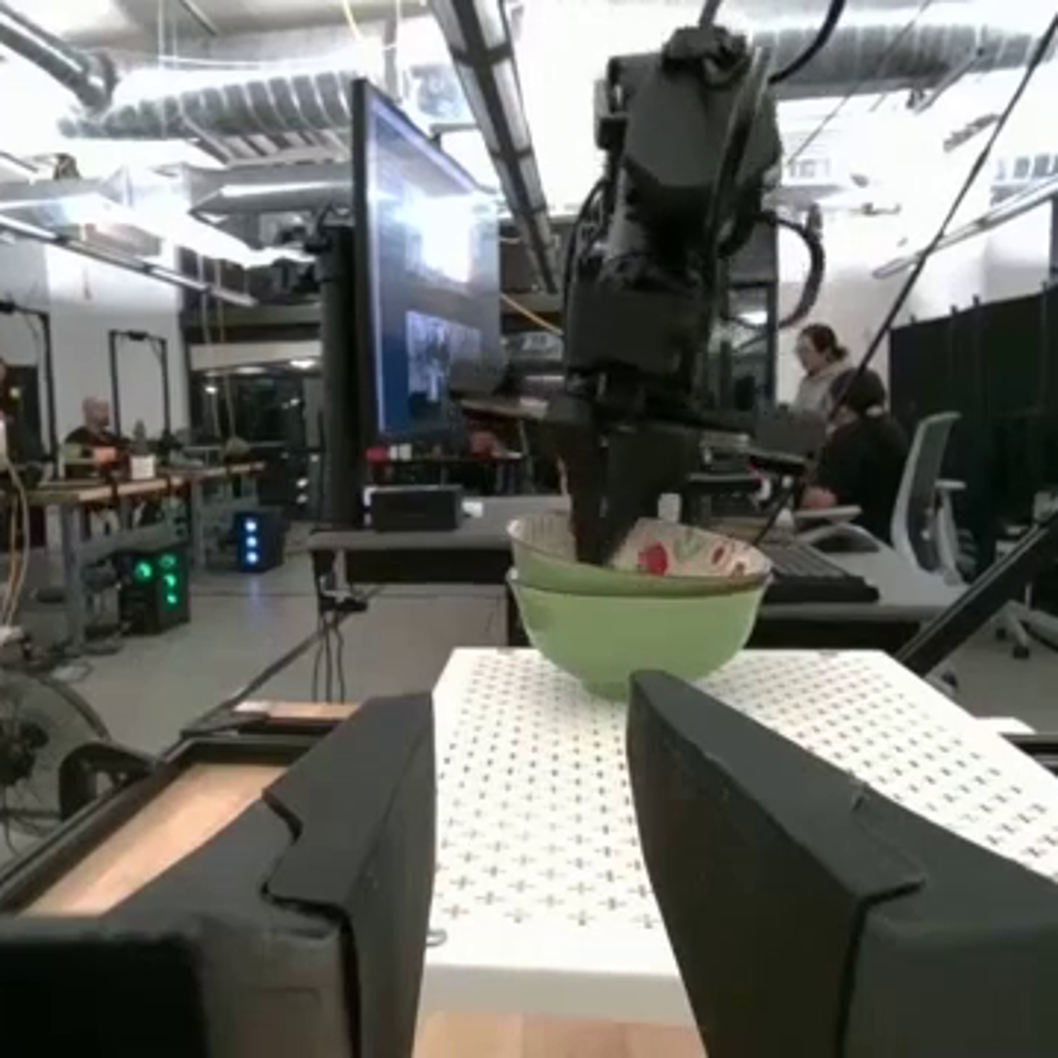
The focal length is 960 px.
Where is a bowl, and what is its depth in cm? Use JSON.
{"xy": [606, 636], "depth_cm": 39.3}
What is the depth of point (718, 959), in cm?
8.0
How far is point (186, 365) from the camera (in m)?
6.220
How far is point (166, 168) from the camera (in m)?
5.299
